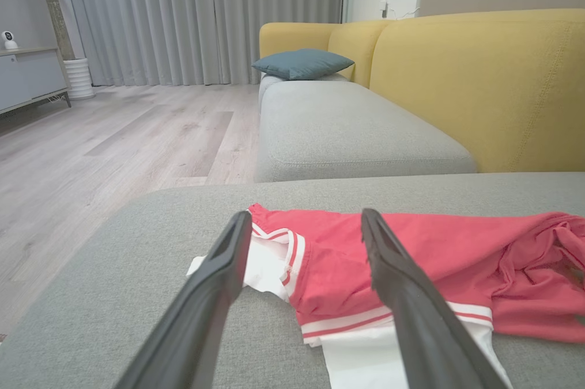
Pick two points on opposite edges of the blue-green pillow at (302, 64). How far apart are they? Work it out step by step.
Actual size ≈ 63.7 cm
Edge pixels: (252, 64), (351, 64)
Apparent size = 351 - 252 = 99 px
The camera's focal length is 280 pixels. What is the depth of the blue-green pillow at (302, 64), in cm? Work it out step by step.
Depth = focal length · actual size / apparent size = 280 · 63.7 / 99 = 180.2 cm
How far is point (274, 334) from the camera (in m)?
0.24
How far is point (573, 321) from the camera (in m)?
0.24
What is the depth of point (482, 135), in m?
0.75
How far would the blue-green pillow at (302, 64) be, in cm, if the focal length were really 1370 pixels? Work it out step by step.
Depth = focal length · actual size / apparent size = 1370 · 63.7 / 99 = 881.5 cm
